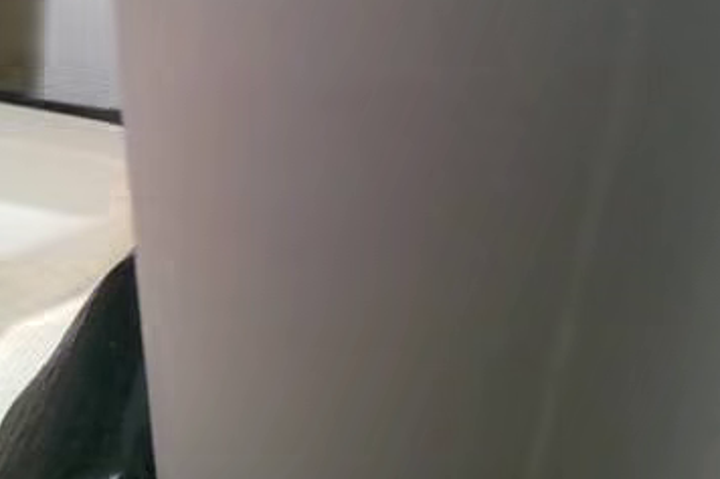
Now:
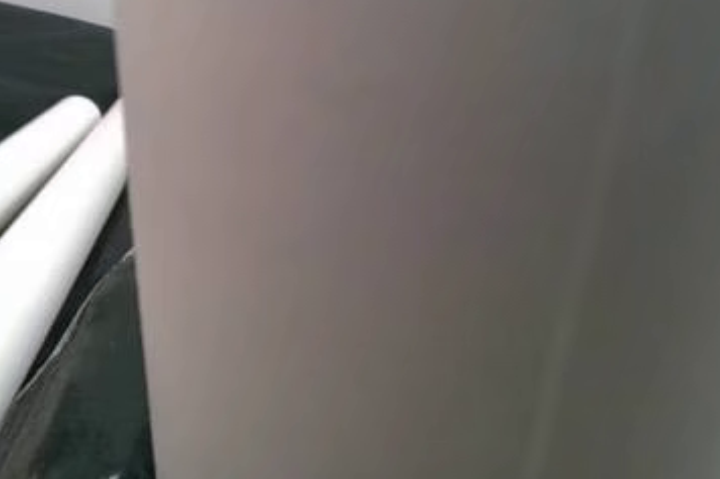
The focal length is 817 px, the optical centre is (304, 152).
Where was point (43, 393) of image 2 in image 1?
on the gripper
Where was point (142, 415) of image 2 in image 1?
on the gripper
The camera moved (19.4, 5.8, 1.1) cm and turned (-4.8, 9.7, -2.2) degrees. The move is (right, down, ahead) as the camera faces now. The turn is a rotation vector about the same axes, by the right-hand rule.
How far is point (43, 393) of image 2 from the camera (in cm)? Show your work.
In image 1: it moves with the camera, so can't triangulate
Depth by eye ≈ 6.4 cm
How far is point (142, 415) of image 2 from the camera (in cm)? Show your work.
In image 1: it moves with the camera, so can't triangulate
Depth by eye ≈ 6.1 cm
